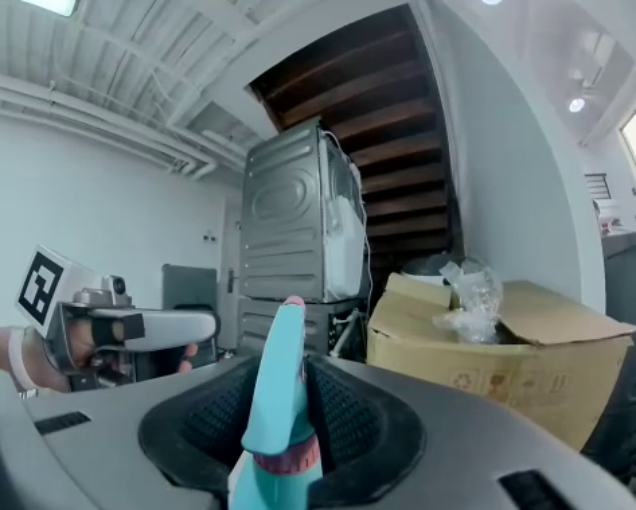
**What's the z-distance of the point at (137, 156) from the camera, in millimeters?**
It's roughly 1589 millimeters from the lens.

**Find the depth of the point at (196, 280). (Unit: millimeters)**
Estimated at 1940 millimeters.

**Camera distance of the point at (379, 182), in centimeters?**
I'd estimate 190.0 centimeters.

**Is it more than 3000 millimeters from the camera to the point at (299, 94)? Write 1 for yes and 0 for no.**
0

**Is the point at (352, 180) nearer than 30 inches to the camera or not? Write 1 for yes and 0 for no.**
0

